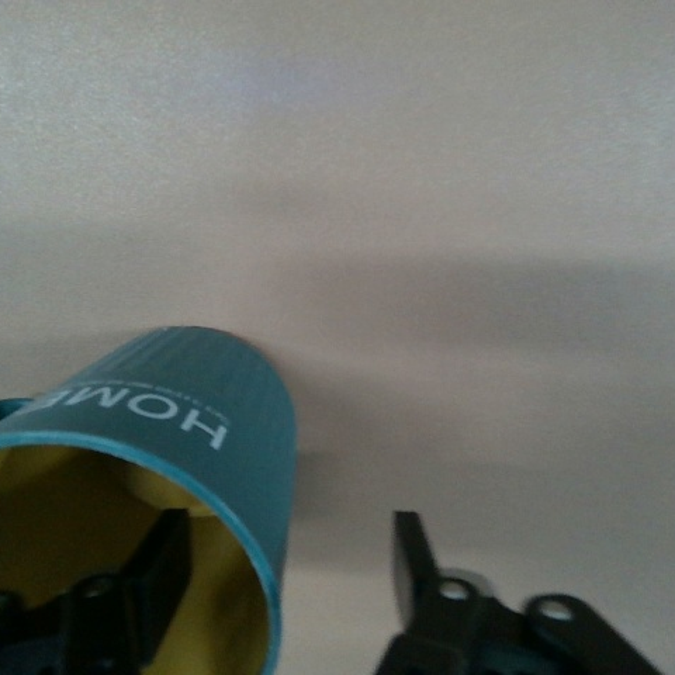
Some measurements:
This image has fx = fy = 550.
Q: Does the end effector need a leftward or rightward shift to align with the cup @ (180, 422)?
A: Left.
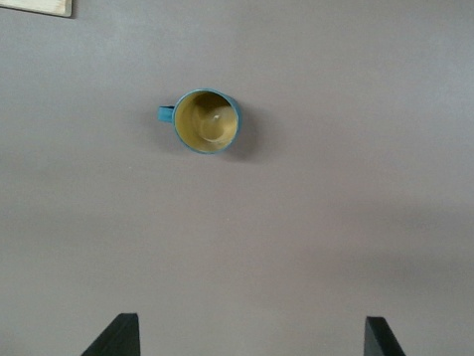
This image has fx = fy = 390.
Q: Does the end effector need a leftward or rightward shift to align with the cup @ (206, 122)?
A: Left.
